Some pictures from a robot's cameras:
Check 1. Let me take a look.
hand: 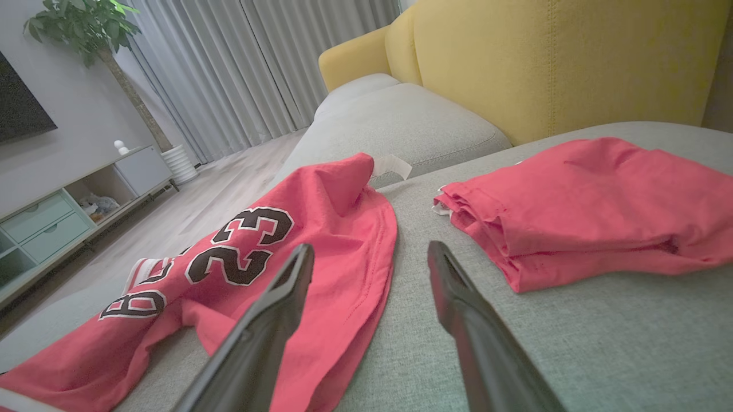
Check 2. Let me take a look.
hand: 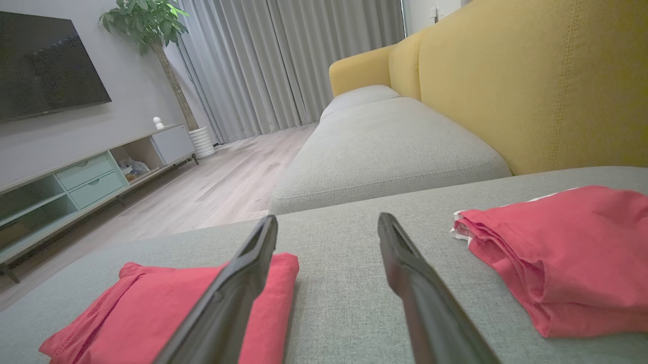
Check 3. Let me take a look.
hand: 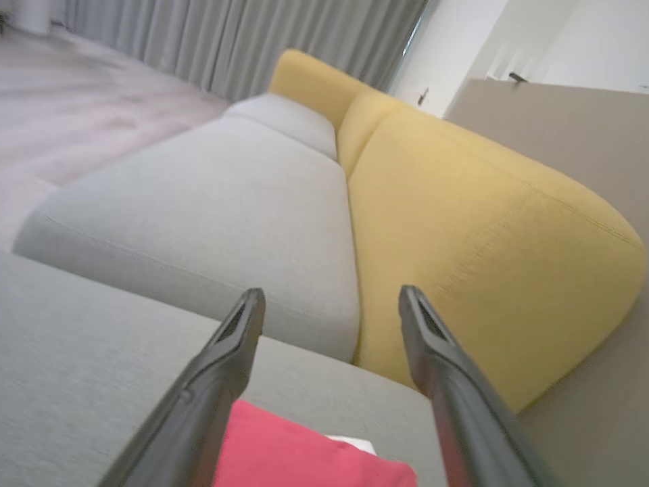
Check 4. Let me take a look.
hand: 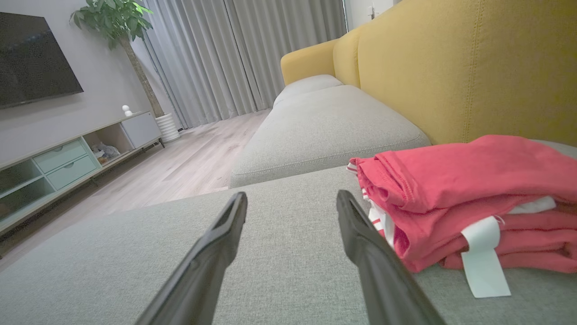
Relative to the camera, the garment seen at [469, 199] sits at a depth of 16.8cm.
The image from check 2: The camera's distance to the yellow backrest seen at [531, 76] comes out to 43.7cm.
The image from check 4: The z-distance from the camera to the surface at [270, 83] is 344.2cm.
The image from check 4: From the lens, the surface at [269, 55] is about 325.9cm away.
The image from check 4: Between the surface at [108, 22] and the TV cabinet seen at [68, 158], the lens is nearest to the TV cabinet seen at [68, 158].
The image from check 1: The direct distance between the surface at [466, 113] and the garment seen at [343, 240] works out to 53.7cm.
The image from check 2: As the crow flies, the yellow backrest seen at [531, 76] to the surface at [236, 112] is 379.4cm.
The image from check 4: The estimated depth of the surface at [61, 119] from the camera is 202.1cm.
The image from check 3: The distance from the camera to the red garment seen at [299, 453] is 21.5cm.
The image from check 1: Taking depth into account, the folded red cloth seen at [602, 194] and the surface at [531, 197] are 4.2cm apart.
